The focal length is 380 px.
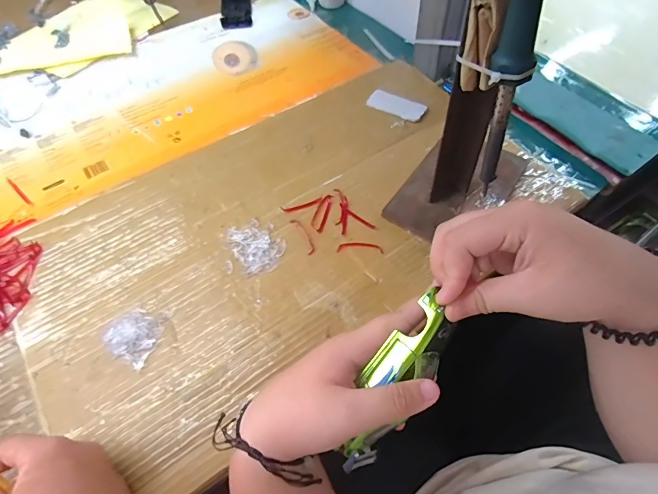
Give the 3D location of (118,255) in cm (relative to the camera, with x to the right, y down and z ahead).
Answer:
(-20.4, 0.9, 39.6)

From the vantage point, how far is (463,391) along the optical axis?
16.75 inches

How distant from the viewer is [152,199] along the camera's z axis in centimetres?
42.9

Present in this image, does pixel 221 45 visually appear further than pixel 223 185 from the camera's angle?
Yes

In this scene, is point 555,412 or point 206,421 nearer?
point 206,421

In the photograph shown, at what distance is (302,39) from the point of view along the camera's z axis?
585mm

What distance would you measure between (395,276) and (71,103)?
47.8 cm

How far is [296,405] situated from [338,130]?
0.34m

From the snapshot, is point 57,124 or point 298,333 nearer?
point 298,333

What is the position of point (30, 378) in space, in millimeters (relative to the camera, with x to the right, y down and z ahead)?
(-243, 108, 338)

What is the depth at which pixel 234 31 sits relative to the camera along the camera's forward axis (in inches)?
23.98

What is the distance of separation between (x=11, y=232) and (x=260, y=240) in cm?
25.4

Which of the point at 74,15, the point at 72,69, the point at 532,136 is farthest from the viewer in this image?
the point at 74,15

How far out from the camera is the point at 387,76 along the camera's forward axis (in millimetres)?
520

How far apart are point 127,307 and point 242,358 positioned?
0.398 ft

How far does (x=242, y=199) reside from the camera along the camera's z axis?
1.393 feet

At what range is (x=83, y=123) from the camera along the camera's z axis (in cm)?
50.6

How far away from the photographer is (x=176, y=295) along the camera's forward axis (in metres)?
0.37

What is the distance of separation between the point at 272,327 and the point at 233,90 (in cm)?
34.6

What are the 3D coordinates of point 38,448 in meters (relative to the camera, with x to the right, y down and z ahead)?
(-0.178, 0.125, 0.254)

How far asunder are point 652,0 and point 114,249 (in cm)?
87.5

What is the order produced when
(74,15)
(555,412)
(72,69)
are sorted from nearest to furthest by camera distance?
(555,412), (72,69), (74,15)

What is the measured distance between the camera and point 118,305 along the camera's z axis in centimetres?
36.6
